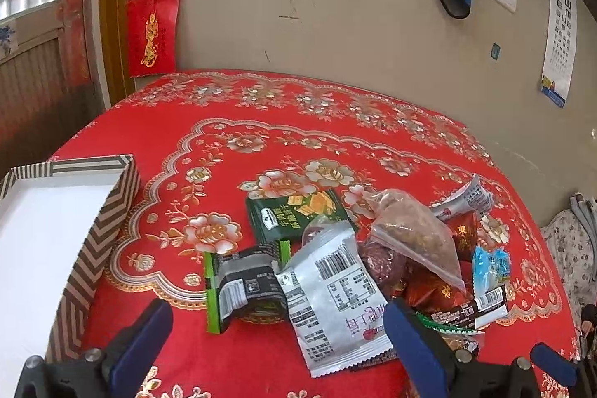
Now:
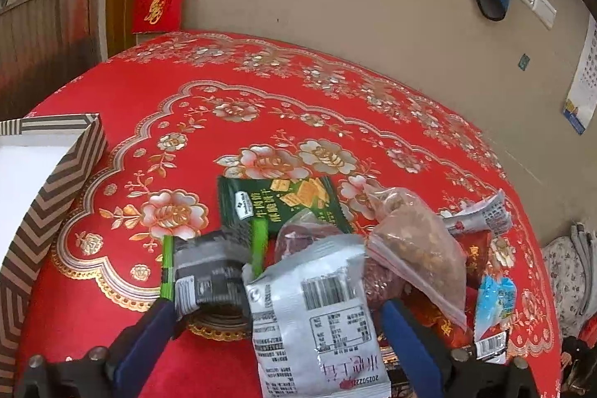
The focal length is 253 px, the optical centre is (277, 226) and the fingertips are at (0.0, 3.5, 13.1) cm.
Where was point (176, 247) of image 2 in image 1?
[221, 259]
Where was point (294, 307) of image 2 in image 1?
[315, 280]
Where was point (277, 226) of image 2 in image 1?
[299, 231]
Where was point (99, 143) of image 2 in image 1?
[135, 180]
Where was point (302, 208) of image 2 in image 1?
[316, 216]
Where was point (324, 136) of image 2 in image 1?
[324, 156]
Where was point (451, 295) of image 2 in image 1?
[446, 265]
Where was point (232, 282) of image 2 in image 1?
[274, 283]
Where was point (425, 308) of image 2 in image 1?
[425, 279]
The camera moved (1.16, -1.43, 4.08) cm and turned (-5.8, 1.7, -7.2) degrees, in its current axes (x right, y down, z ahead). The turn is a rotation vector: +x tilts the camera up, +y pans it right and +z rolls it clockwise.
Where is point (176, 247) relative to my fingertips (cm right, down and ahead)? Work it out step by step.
Match in image 1: (221, 259)
Lens distortion: too large to triangulate
Estimated depth ≈ 12.5 cm
Right of the camera ≈ -5.3 cm
Down from the camera ≈ 1.1 cm
Offset = (right, down, depth) - fingertips = (-5.3, 1.1, 12.5) - (0.0, 3.5, 13.1) = (-5.3, -2.4, -0.6) cm
Would closing now pinch that exact spot? no
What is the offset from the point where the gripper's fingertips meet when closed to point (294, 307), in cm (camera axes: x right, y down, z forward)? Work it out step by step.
Match in image 1: (315, 280)
Lens distortion: small
Without the rotation = (315, 280) rotated by (5.8, -1.7, 7.2) degrees = (301, 257)
Shift in y = 257 - 307 = -50 px
Pixels from centre = 257 - 226 = 31 px
Depth = (focal length · move down - pixels from centre · move ahead) / shift = (253 · (-1.43) - 31 · 4.08) / (-50) = (-361.79 - 126.48) / (-50) = -488.27 / (-50) = 9.8 cm
Right of the camera = (x - centre x) · depth / focal length = (294 - 277) · 9.8 / 253 = 0.7 cm
Down from the camera = (y - centre y) · depth / focal length = (307 - 226) · 9.8 / 253 = 3.1 cm
Offset = (right, down, depth) - fingertips = (0.7, 3.1, 9.8) - (0.0, 3.5, 13.1) = (0.7, -0.4, -3.3) cm
Would closing now pinch that exact spot? maybe
